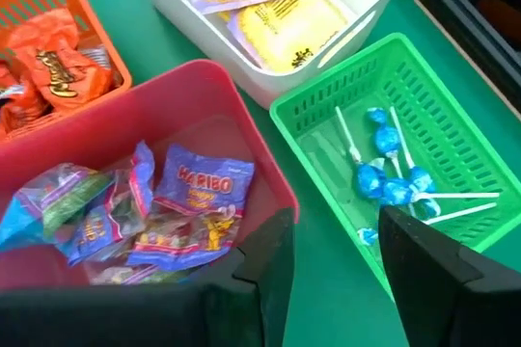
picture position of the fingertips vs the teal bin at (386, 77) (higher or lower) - lower
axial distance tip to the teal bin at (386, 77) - 16.6 centimetres
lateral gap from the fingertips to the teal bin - 5.4 centimetres to the right
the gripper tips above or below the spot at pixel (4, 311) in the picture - above
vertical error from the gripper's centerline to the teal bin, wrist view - 3.9 centimetres up
